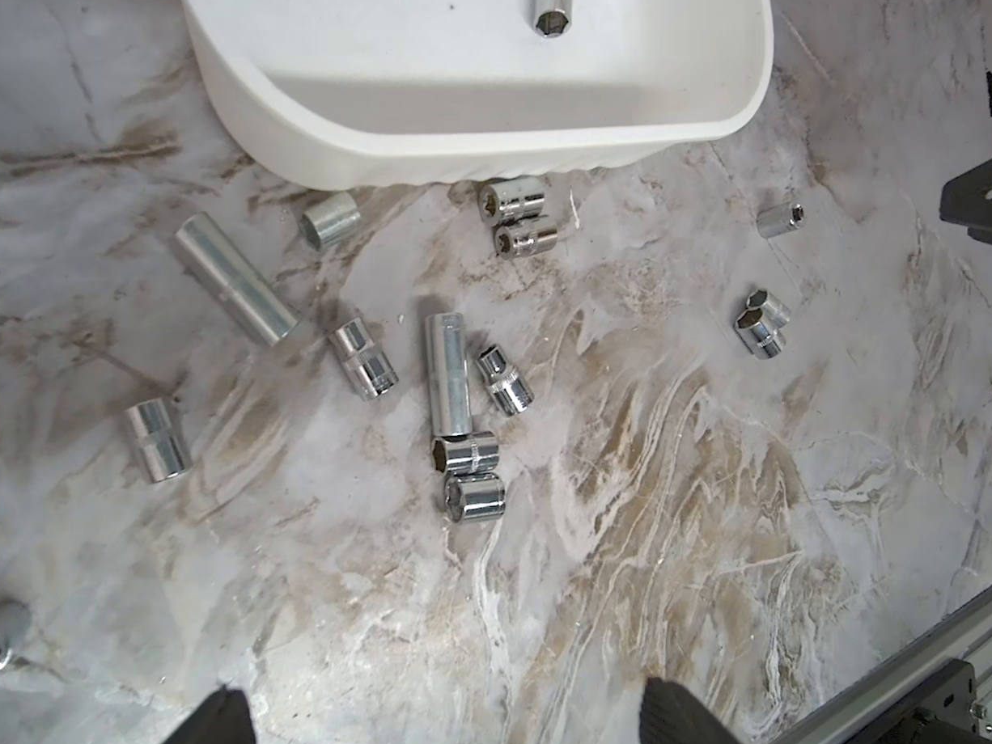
**Estimate the camera's range to the short socket at (476, 495). Report lengths in centimetres. Digits only.**
22.5

**Left/right offset of the short socket at (476, 495) with respect to the end effector? Report lengths in centimetres. Digits only. Use signs: + is right.**
1.1

